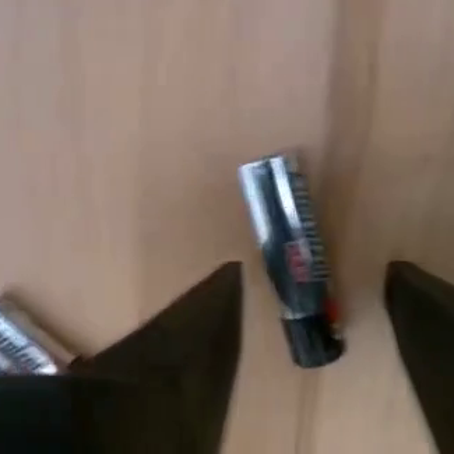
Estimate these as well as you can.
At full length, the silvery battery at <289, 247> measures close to 46 millimeters.
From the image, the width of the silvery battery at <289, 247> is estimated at 12 millimeters.
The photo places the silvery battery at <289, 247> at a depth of 88 millimeters.
